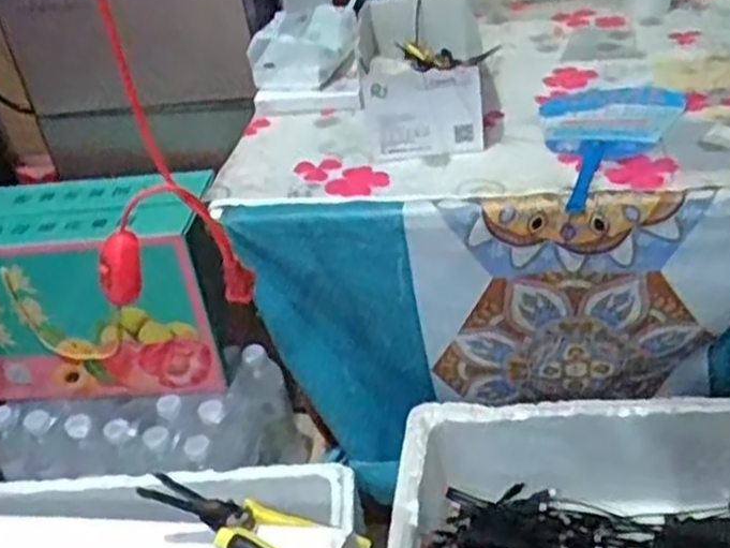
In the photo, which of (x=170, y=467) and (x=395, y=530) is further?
(x=170, y=467)

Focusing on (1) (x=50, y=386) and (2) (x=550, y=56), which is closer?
(2) (x=550, y=56)

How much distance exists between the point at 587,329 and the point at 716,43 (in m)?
0.405

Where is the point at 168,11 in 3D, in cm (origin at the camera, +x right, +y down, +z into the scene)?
(-23.3, -31.2, 101.7)

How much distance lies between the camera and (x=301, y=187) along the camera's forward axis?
0.851 m

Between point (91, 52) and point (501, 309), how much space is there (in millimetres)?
577

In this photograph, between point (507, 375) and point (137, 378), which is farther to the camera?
point (137, 378)

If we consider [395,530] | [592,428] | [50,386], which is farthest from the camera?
[50,386]

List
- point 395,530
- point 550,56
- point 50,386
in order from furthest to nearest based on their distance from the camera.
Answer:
point 50,386 > point 550,56 > point 395,530

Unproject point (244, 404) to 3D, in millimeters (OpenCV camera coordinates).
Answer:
(-161, 176, 1151)

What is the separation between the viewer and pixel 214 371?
105.7cm

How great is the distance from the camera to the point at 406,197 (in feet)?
2.643

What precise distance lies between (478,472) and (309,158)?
1.259ft

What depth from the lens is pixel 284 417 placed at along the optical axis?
3.897ft

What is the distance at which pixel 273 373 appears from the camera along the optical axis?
1148 mm

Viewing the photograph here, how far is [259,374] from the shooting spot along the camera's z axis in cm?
114.1

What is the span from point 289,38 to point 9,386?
0.562m

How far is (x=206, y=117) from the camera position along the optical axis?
39.88 inches

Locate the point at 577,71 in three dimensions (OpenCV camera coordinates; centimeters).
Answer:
(24.4, -23.3, 97.1)

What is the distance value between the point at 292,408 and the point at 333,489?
277mm

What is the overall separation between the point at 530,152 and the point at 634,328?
8.21 inches

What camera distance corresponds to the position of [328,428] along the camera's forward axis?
97.8 cm

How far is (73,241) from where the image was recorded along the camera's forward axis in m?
0.964
